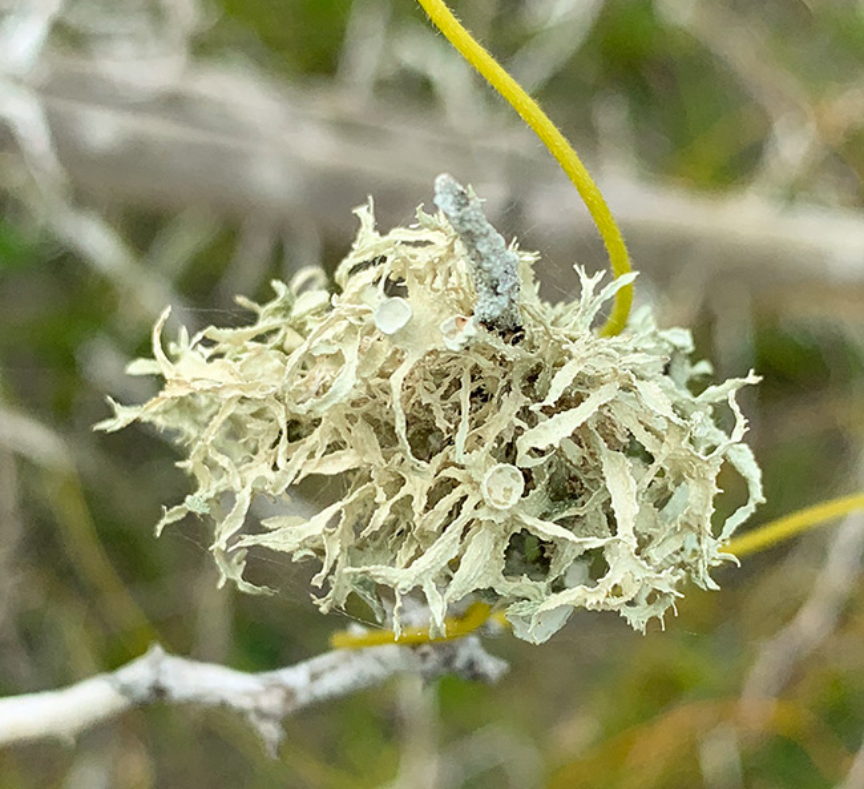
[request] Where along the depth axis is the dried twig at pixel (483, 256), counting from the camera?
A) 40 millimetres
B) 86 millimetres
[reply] B
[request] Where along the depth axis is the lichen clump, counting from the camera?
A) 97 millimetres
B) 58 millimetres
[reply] A
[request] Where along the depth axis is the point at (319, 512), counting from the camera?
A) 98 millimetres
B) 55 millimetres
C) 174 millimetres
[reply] A
